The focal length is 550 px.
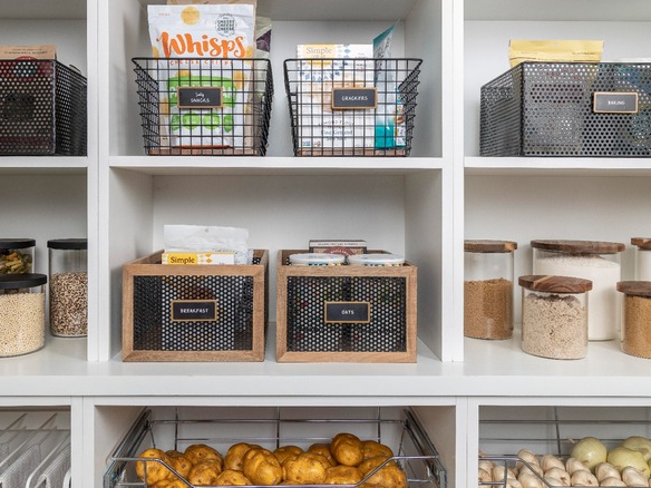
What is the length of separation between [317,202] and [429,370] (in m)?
0.60

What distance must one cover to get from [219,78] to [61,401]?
722mm

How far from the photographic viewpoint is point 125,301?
1101mm

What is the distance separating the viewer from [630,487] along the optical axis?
1.19m

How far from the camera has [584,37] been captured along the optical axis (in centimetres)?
154

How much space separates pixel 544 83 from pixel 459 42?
0.65 feet

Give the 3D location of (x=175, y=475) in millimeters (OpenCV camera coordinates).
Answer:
(-314, 483, 1124)

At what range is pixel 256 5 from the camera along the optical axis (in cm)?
135

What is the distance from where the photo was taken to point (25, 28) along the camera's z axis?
4.75 ft

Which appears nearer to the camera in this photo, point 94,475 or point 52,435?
point 94,475

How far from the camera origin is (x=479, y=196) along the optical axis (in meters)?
1.54

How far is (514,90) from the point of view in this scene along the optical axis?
121 cm

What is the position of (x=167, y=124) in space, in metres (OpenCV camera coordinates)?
(-0.34, -0.26, 1.16)

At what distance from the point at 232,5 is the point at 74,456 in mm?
964

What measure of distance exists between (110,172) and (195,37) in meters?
0.34

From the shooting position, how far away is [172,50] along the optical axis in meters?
1.15

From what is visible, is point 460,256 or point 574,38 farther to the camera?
point 574,38

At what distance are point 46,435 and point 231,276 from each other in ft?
2.55

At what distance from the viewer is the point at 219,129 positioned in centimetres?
115

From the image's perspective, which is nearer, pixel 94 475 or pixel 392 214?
pixel 94 475

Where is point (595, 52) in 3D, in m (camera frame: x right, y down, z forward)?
(0.58, -0.41, 1.21)
